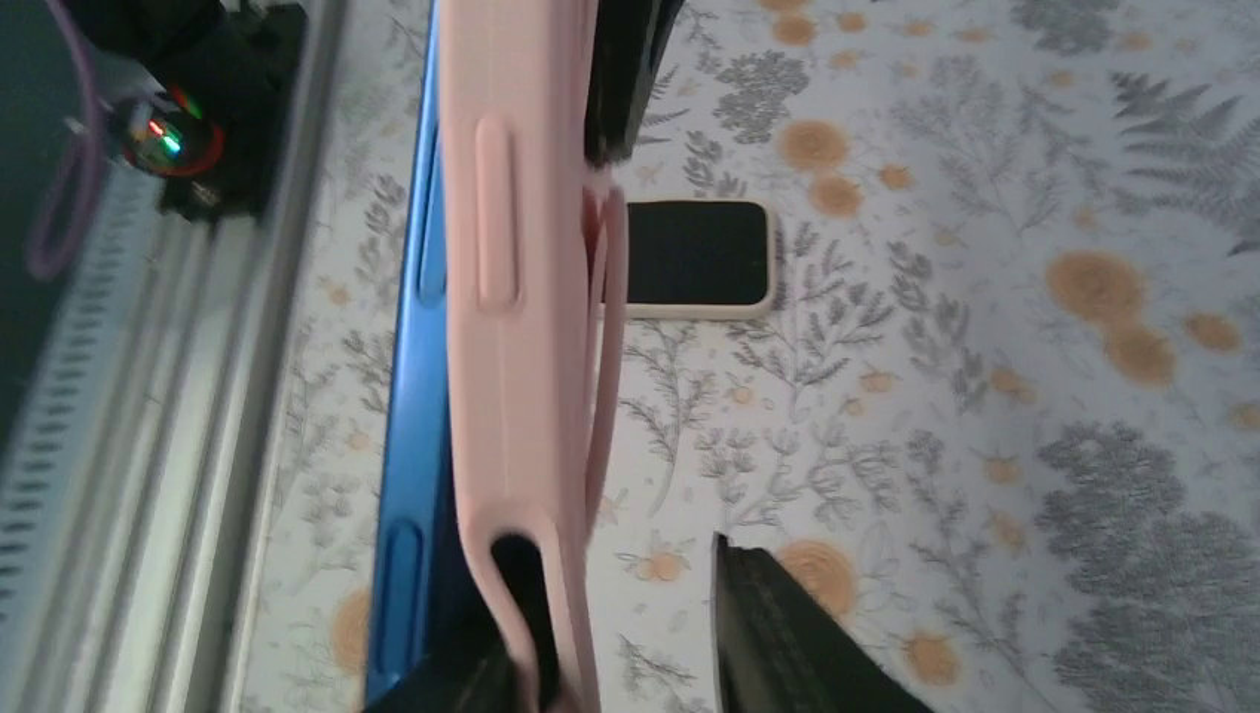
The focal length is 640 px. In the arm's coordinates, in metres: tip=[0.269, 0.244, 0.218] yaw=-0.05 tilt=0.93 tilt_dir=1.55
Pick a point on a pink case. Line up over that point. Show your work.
Pink case: at (535, 207)
Going straight down, the gripper lands at: (645, 589)
Gap right in the picture ≈ -0.007 m
Gap up in the picture ≈ 0.024 m
Picture right, in the arm's axes = (cos(yaw), sin(yaw)) = (cos(-0.05), sin(-0.05)) = (0.999, -0.050)
Picture up, in the arm's axes = (-sin(yaw), cos(yaw)) = (0.050, 0.999)
Move = gap right × picture right + gap up × picture up = -0.007 × (0.999, -0.050) + 0.024 × (0.050, 0.999) = (-0.006, 0.024) m
New position = tip + move = (0.269, 0.244) + (-0.006, 0.024) = (0.263, 0.268) m
Length of the move = √((-0.006)² + 0.024²) = 0.025 m
Already lined up (within 0.02 m)? 0.025 ≥ 0.02, so no
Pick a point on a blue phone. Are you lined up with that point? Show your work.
Blue phone: at (422, 571)
Going straight down, the gripper lands at: (645, 589)
Gap right in the picture ≈ -0.023 m
Gap up in the picture ≈ -0.003 m
Picture right, in the arm's axes = (cos(yaw), sin(yaw)) = (cos(-0.05), sin(-0.05)) = (0.999, -0.050)
Picture up, in the arm's axes = (-sin(yaw), cos(yaw)) = (0.050, 0.999)
Move = gap right × picture right + gap up × picture up = -0.023 × (0.999, -0.050) + (-0.003) × (0.050, 0.999) = (-0.023, -0.002) m
New position = tip + move = (0.269, 0.244) + (-0.023, -0.002) = (0.246, 0.242) m
Length of the move = √((-0.023)² + (-0.002)²) = 0.023 m
Lined up (within 0.02 m)? 0.023 ≥ 0.02, so no
